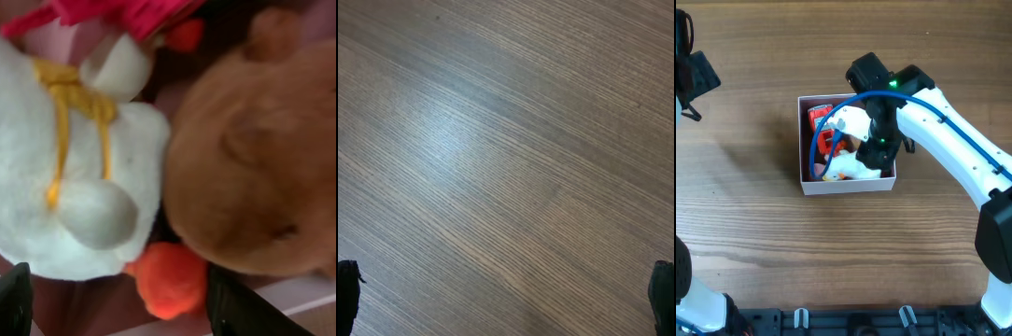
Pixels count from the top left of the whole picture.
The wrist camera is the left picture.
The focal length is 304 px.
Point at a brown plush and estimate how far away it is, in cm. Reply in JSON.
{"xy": [296, 158], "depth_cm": 8.2}
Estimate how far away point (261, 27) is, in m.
0.113
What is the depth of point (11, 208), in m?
0.087
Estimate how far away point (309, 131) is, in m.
0.080
